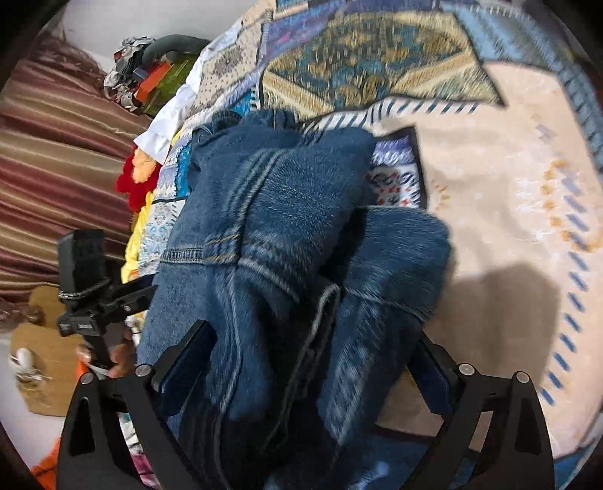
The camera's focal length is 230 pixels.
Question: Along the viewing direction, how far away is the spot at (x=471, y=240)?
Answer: Roughly 100 millimeters.

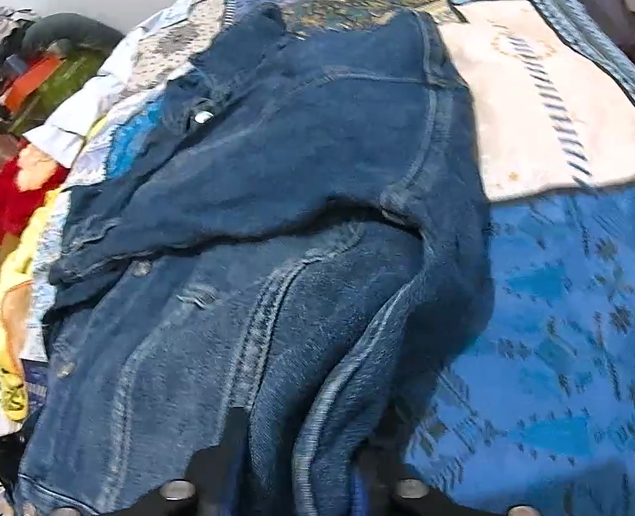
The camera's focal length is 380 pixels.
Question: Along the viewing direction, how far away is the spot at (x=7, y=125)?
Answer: Roughly 1310 millimeters.

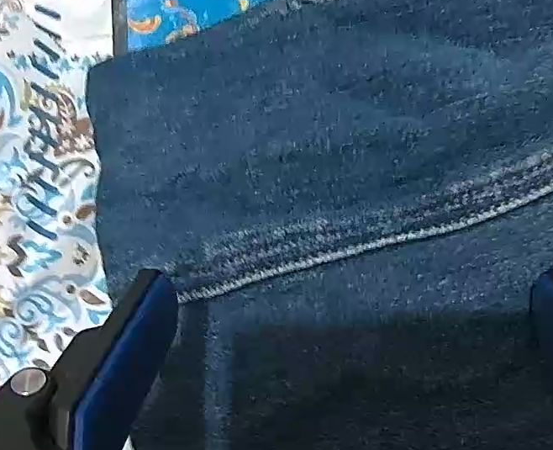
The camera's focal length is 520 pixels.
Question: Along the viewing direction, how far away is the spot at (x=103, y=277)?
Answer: Roughly 195 millimeters.

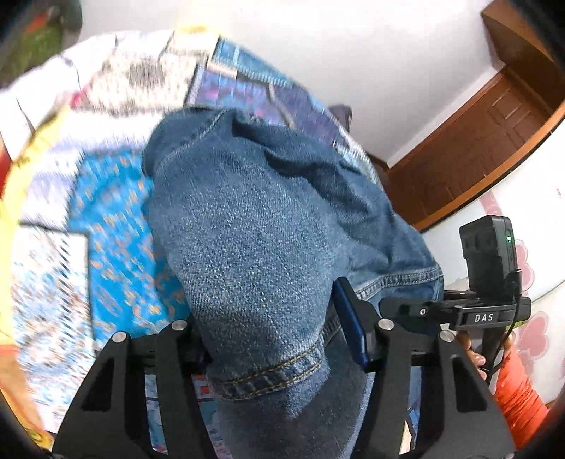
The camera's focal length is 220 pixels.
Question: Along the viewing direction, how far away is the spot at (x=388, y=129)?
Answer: Roughly 1737 millimeters.

